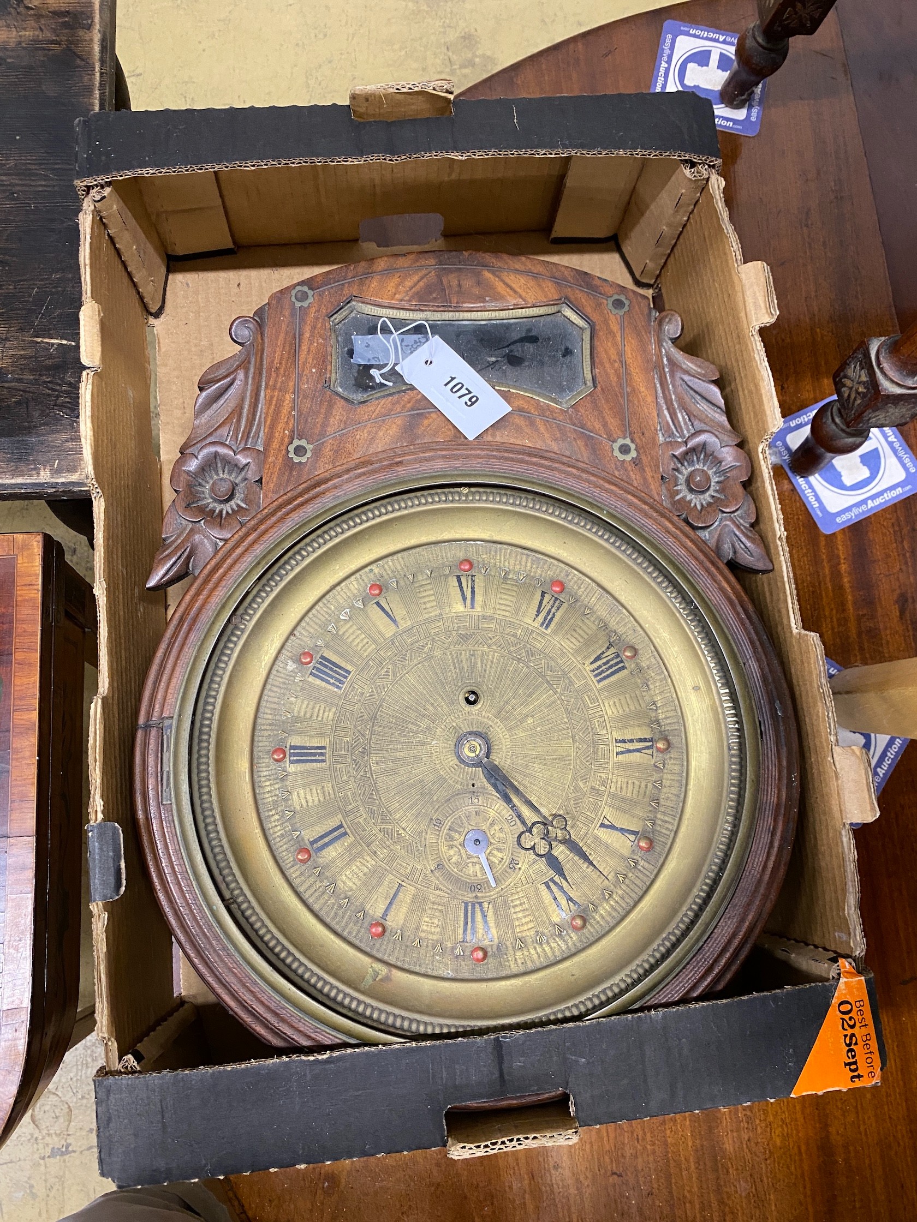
The span of the brass clock dial from edge to edge is 32cm.
The distance between the lens and the white auction tag is 76cm.
Judging true size, the larger of the white auction tag and the clock case arched top seen at <368, 418> is the clock case arched top.
